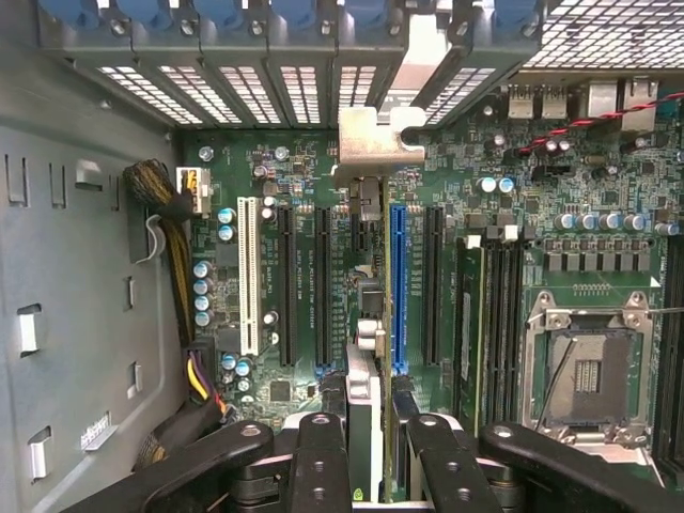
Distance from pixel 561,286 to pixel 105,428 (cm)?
I'd say 24.0 cm.

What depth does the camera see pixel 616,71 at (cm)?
19.8 cm or so.

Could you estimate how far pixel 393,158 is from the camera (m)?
Around 0.114 m.

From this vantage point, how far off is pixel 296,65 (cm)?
Pixel 296,65 sits about 13.7 cm away.

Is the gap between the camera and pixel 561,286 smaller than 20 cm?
no

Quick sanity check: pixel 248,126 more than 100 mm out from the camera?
yes

